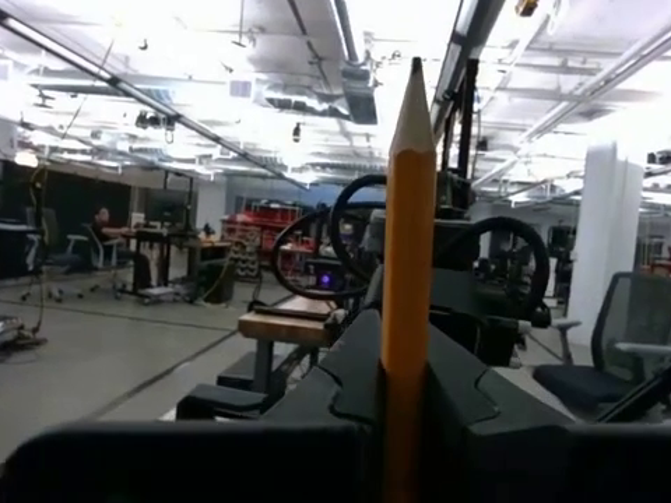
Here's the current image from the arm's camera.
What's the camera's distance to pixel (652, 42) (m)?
3.37
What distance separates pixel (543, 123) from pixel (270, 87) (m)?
3.08
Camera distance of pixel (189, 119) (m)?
5.55
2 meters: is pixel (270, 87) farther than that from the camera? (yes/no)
Yes
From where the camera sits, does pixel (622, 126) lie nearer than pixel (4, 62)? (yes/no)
Yes
